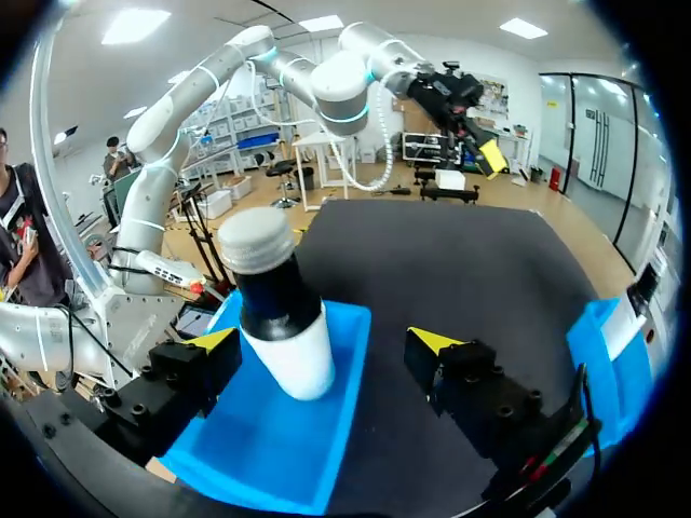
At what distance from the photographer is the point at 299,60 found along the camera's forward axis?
39.6 cm

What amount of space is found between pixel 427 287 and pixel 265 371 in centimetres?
26.4

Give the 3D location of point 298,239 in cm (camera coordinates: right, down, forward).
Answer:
(-29.3, -11.6, 194.1)

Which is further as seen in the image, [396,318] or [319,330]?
[396,318]

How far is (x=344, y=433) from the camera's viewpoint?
127mm

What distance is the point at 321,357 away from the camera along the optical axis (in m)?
0.17

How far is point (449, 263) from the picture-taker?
37.2 centimetres

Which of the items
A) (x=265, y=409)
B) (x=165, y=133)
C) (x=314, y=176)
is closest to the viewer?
(x=265, y=409)

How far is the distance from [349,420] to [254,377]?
147 mm

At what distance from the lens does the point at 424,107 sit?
277mm

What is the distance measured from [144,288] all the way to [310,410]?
1.335ft

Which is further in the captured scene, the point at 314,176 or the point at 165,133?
the point at 314,176

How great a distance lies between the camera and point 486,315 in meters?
0.27

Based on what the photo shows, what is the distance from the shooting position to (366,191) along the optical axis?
2653 millimetres

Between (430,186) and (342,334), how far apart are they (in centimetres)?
245.4

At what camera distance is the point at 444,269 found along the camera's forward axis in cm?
36.4

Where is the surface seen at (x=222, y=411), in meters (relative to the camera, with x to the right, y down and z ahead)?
(-0.126, 0.183, 0.192)
